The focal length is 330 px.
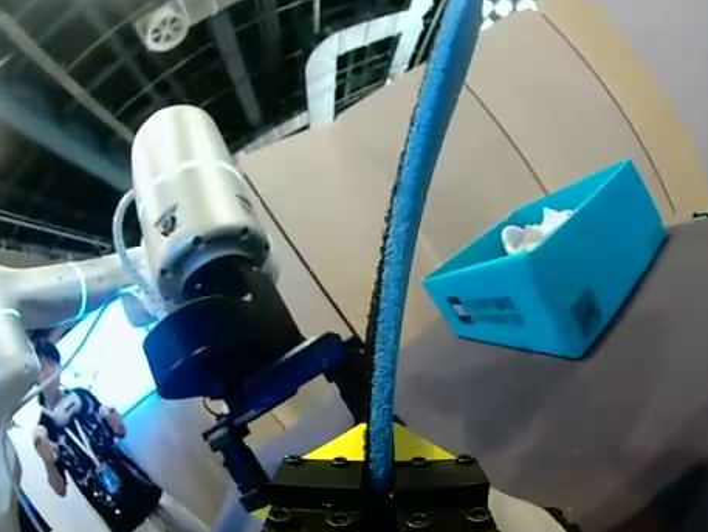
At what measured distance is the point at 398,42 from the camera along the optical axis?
17.647 feet

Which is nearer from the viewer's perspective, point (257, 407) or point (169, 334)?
point (169, 334)

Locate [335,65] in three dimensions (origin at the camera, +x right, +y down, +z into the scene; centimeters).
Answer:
(-42.7, -383.6, 539.8)

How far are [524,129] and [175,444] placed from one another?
111.96 inches

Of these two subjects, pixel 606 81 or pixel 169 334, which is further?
pixel 606 81

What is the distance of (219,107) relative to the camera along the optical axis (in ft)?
16.52

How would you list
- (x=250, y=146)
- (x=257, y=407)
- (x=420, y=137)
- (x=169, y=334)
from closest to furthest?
1. (x=420, y=137)
2. (x=169, y=334)
3. (x=257, y=407)
4. (x=250, y=146)

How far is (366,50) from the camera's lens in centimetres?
536.3

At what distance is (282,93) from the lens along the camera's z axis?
18.394 ft

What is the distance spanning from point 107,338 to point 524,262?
219.5 centimetres

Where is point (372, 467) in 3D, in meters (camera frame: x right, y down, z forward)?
(0.004, 0.056, 0.079)

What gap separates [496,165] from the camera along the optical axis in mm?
1743

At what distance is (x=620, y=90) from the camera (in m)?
1.33

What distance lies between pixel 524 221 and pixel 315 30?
18.490 feet

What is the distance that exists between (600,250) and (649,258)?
130 mm

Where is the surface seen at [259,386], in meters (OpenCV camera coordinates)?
(-0.065, 0.079, 0.201)

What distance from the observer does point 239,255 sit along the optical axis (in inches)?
8.60

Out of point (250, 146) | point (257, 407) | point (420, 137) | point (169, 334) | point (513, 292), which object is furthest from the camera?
point (250, 146)

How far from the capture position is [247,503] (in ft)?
0.58

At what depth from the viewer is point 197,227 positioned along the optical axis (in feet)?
0.68

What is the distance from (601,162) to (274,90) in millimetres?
5598

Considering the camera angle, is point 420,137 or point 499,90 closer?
point 420,137

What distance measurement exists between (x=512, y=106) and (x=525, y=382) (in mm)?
1891
